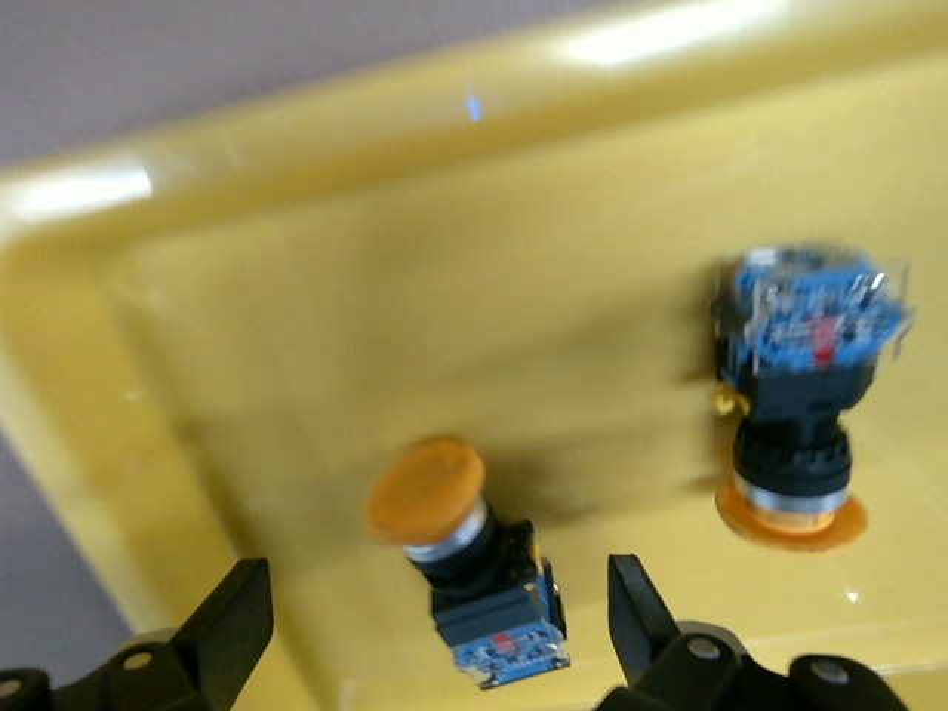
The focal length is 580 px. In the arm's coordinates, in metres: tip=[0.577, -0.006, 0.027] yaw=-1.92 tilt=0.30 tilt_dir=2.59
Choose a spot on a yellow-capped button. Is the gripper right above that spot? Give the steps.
Yellow-capped button: at (471, 569)
Spot straight below the gripper: (439, 565)
Gap right in the image ≈ 0.009 m
Gap up in the image ≈ -0.003 m
Image right, in the arm's axes = (cos(yaw), sin(yaw)) = (cos(-1.92), sin(-1.92)) = (-0.342, -0.940)
Image up, in the arm's axes = (-sin(yaw), cos(yaw)) = (0.940, -0.342)
Move = gap right × image right + gap up × image up = 0.009 × (-0.342, -0.940) + (-0.003) × (0.940, -0.342) = (-0.006, -0.007) m
Goal = tip + move = (0.577, -0.006) + (-0.006, -0.007) = (0.571, -0.013) m
Distance to move = √((-0.006)² + (-0.007)²) = 0.009 m
Lined up (within 0.02 m)? 0.009 < 0.02, so yes
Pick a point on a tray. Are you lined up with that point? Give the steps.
Tray: at (298, 165)
Spot straight below the gripper: (439, 565)
Gap right in the image ≈ -0.029 m
Gap up in the image ≈ 0.110 m
Image right, in the arm's axes = (cos(yaw), sin(yaw)) = (cos(-1.92), sin(-1.92)) = (-0.342, -0.940)
Image up, in the arm's axes = (-sin(yaw), cos(yaw)) = (0.940, -0.342)
Move = gap right × image right + gap up × image up = -0.029 × (-0.342, -0.940) + 0.110 × (0.940, -0.342) = (0.113, -0.010) m
Goal = tip + move = (0.577, -0.006) + (0.113, -0.010) = (0.690, -0.016) m
Distance to move = √(0.113² + (-0.010)²) = 0.113 m
Lined up (within 0.02 m)? 0.113 ≥ 0.02, so no
